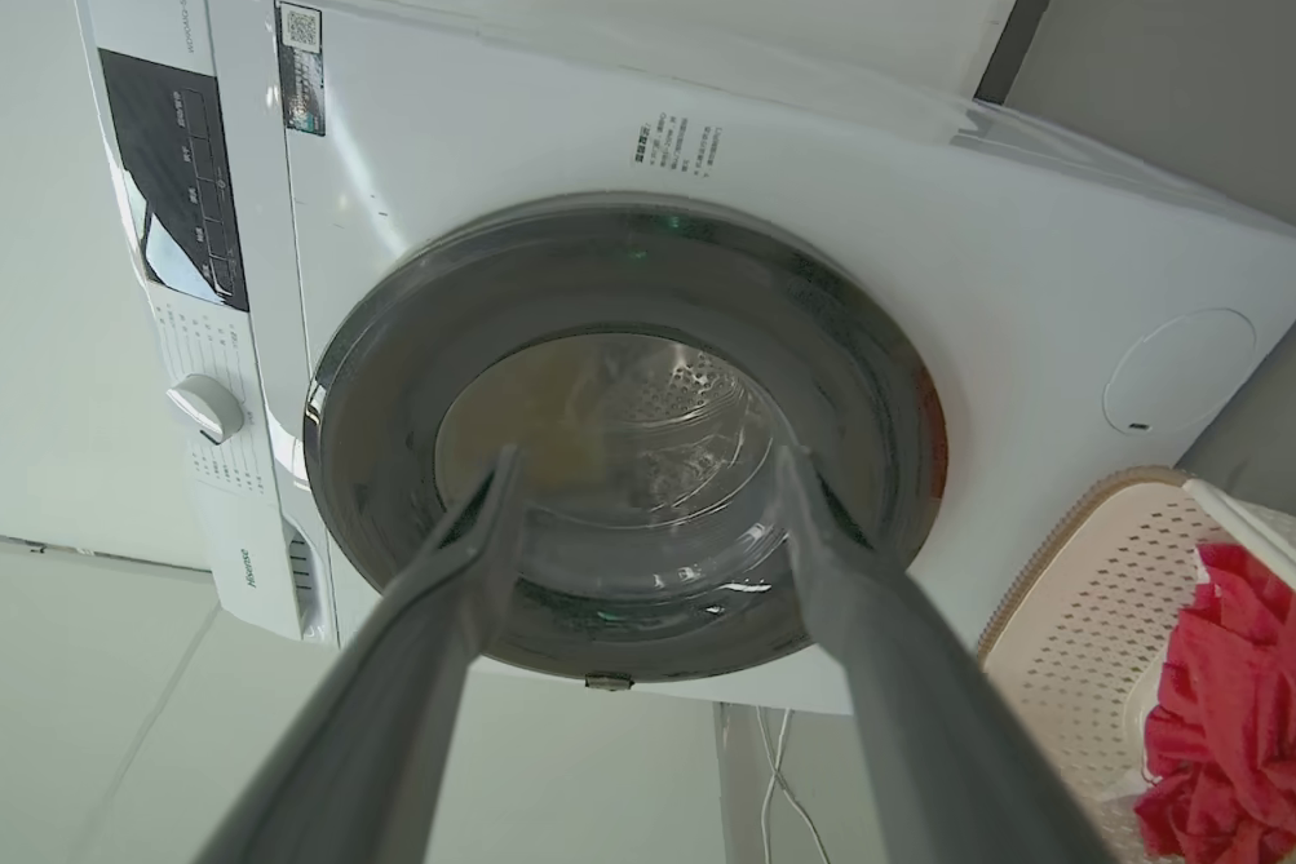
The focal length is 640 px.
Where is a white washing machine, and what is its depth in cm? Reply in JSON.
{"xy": [632, 249], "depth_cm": 37.1}
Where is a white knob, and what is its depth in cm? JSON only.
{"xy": [202, 398], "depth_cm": 50.1}
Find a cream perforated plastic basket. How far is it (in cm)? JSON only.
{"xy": [1080, 627], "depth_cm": 53.5}
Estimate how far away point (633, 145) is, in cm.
37.7
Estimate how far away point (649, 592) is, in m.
0.655
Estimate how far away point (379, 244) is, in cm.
42.6
